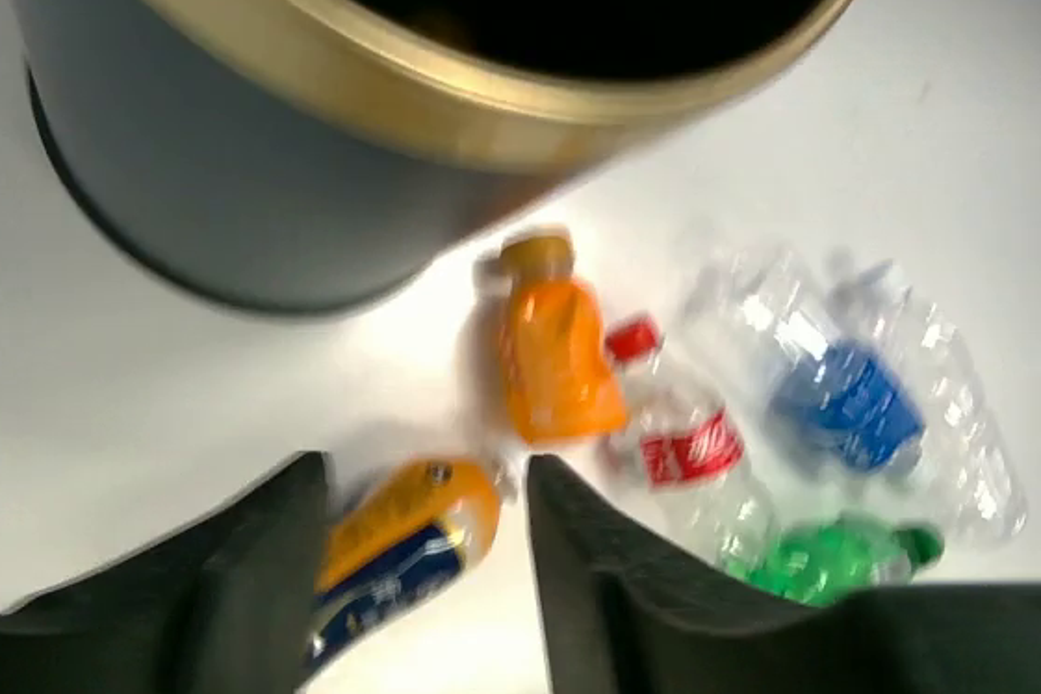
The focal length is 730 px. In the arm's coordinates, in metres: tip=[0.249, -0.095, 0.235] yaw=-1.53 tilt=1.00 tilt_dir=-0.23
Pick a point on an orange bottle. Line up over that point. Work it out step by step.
Orange bottle: pixel (561, 385)
Going straight down, the gripper lands at: (259, 444)
Gap right in the picture ≈ 0.143 m
Gap up in the picture ≈ 0.029 m
Picture right, in the arm's axes = (cos(yaw), sin(yaw)) = (cos(-1.53), sin(-1.53)) = (0.041, -0.999)
Picture up, in the arm's axes = (-sin(yaw), cos(yaw)) = (0.999, 0.041)
Move = gap right * picture right + gap up * picture up = 0.143 * (0.041, -0.999) + 0.029 * (0.999, 0.041) = (0.035, -0.142) m
New position = tip + move = (0.249, -0.095) + (0.035, -0.142) = (0.284, -0.237) m
Distance to move = sqrt(0.035^2 + (-0.142)^2) = 0.146 m
Lined up before the move (within 0.02 m)? 0.146 >= 0.02, so no
